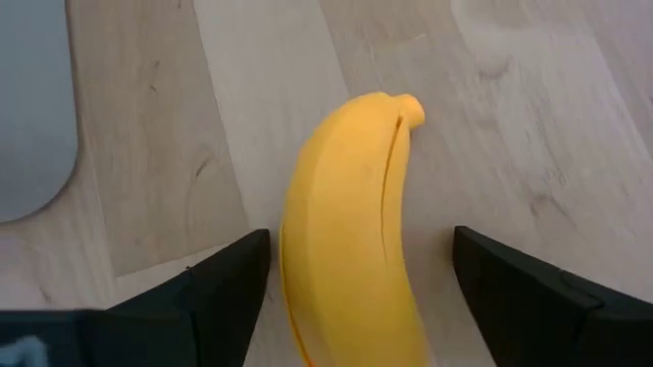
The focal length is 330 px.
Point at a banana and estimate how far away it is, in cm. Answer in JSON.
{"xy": [350, 300], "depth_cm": 7.6}
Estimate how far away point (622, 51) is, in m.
0.12
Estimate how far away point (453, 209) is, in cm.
10.8
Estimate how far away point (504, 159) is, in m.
0.11
